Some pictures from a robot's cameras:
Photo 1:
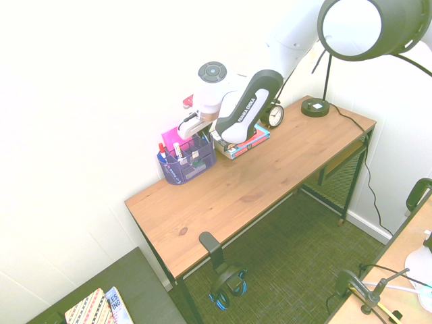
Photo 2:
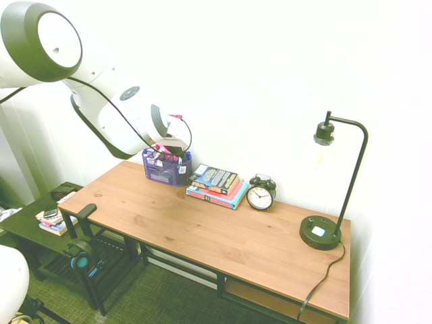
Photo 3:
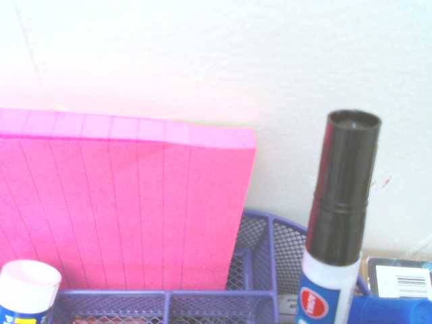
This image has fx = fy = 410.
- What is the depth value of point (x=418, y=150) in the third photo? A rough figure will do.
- 6 inches
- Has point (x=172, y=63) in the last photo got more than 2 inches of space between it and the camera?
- Yep
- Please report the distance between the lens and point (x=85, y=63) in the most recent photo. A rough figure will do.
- 5 inches
